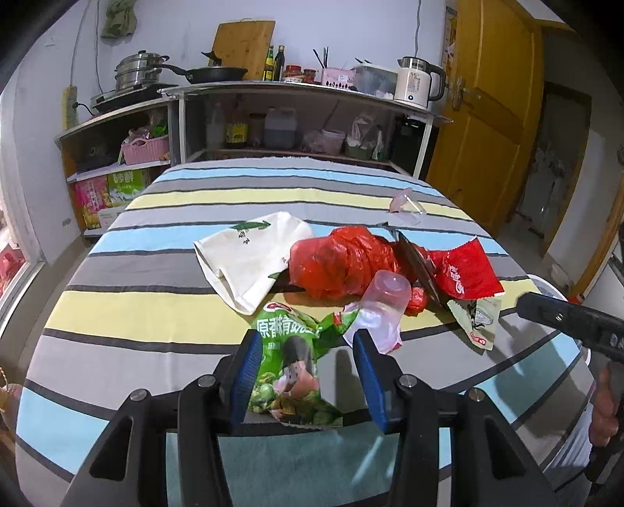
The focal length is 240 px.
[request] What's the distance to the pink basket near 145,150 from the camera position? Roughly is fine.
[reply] 0.70 m.
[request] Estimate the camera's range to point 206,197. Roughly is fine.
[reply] 0.29 m.
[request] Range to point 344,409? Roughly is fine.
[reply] 0.12 m.
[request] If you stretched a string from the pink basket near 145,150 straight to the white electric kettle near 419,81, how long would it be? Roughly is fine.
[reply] 1.13 m.
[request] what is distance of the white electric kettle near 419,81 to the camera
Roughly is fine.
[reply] 0.65 m.
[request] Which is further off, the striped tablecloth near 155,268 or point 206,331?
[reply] The striped tablecloth near 155,268.
